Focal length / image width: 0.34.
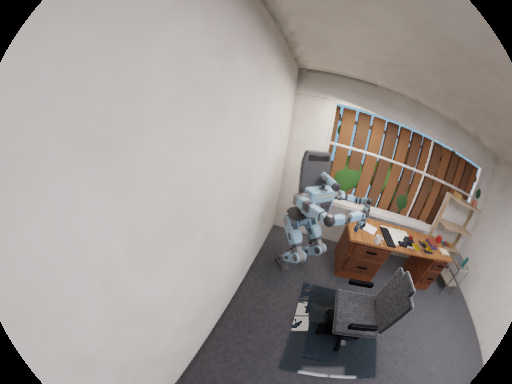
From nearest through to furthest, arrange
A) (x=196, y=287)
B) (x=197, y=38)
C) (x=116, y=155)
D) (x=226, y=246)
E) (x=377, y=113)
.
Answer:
1. (x=116, y=155)
2. (x=197, y=38)
3. (x=196, y=287)
4. (x=226, y=246)
5. (x=377, y=113)

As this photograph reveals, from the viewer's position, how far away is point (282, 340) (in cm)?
128.8

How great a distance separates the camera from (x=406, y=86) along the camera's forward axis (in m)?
1.259

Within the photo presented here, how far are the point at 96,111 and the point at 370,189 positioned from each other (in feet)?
10.779

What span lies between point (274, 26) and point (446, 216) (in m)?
3.927

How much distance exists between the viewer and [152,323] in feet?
1.729

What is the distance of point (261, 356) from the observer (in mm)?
1116

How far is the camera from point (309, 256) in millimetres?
2482

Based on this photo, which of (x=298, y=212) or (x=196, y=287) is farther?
(x=298, y=212)

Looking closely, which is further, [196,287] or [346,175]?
[346,175]

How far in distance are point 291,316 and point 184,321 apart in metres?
1.277

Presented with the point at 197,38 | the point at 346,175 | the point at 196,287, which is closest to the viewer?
the point at 197,38

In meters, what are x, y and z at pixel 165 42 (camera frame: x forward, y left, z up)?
(0.316, 0.260, 0.430)

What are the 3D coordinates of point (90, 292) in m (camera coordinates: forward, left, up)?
(0.265, 0.466, -0.283)

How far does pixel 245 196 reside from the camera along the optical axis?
133.0 cm

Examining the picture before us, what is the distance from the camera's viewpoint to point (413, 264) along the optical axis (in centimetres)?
185.7

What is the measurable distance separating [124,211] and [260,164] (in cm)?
121.0

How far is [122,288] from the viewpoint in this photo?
386mm

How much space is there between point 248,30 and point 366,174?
105.96 inches

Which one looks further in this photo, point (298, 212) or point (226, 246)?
point (298, 212)

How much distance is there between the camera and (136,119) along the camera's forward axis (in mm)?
351

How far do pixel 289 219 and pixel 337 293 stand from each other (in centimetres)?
100.0

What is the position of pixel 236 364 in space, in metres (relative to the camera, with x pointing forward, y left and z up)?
(1.016, 0.179, -1.584)
